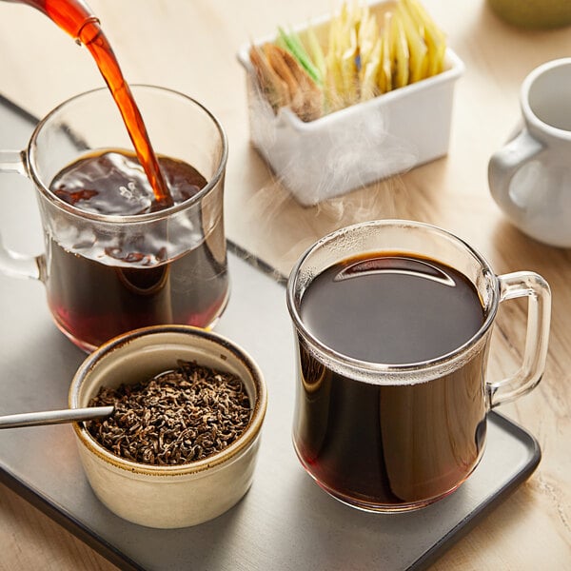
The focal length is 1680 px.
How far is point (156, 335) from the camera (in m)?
0.719
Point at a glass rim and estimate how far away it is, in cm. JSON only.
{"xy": [383, 365], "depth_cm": 62.8}
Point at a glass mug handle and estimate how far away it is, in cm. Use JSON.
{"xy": [532, 336], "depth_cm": 68.7}
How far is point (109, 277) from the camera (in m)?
0.723
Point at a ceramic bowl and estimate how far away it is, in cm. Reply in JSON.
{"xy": [167, 482], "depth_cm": 67.0}
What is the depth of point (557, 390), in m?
0.765
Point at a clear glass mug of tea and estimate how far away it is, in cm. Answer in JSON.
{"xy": [402, 360], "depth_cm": 65.2}
